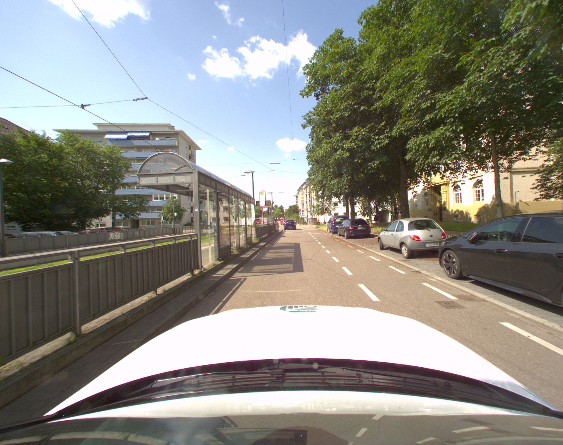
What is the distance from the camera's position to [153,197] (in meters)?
53.2

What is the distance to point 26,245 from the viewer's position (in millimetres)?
12760

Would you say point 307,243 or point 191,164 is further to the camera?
point 307,243

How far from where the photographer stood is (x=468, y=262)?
4.79m

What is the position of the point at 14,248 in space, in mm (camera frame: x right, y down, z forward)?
(-13161, 1245, 12284)

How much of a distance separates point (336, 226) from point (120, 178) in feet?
90.1

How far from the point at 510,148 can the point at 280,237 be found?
51.5 feet

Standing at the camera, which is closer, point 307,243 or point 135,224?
point 307,243

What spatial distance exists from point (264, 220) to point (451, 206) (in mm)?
24557

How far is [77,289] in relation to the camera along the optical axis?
2.74 meters

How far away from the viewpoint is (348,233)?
1646 cm

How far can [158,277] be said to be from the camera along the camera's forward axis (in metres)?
4.27

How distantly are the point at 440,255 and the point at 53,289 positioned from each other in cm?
731

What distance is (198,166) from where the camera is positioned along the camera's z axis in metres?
7.24

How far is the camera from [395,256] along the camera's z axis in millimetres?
8811

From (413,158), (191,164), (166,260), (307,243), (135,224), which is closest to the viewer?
(166,260)

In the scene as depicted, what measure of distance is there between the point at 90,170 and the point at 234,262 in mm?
29447

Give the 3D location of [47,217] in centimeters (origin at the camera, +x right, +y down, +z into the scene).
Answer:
(-2382, -49, 2509)

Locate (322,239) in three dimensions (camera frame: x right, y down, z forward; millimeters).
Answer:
(3127, 1268, 17075)

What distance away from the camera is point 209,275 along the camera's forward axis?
6.07 m

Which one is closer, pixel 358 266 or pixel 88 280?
pixel 88 280

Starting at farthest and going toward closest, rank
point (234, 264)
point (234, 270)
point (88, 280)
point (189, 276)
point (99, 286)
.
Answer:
point (234, 264) > point (234, 270) > point (189, 276) > point (99, 286) > point (88, 280)

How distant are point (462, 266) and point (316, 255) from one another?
5.40 m
